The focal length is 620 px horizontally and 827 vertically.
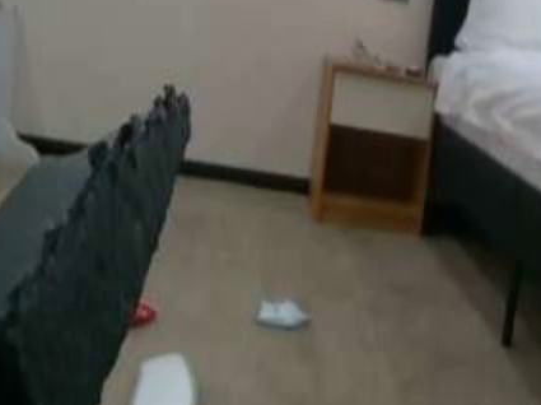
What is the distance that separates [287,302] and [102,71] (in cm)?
122.1

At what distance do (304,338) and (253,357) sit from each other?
0.155 meters

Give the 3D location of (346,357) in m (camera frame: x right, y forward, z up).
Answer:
(0.178, 1.431, -0.261)

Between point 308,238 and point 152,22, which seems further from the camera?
point 152,22

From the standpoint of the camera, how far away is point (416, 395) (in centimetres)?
132.1

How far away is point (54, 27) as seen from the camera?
2.427 metres

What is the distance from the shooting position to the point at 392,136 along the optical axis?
2262 millimetres

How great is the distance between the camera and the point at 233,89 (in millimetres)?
2479

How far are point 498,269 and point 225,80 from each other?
1.167m

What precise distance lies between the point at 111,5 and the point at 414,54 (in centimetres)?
117.9

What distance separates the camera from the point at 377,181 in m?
2.329

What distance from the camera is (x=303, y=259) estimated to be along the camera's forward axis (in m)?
1.931

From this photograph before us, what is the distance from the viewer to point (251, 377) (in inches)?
51.88

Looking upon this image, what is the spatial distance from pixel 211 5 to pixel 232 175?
50.2 centimetres

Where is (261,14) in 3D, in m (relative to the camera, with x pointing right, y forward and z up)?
(-0.030, 2.435, 0.554)

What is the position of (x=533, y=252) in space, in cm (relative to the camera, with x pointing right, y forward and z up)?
(65.6, 147.2, -9.8)

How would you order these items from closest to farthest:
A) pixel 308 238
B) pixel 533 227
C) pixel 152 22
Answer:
pixel 533 227 < pixel 308 238 < pixel 152 22

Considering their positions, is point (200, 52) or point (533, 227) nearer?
point (533, 227)

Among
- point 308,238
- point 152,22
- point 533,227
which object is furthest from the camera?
point 152,22

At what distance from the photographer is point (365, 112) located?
86.16 inches

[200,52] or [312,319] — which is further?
[200,52]

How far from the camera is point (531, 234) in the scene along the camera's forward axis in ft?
4.845

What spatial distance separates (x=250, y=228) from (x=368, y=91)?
548 millimetres
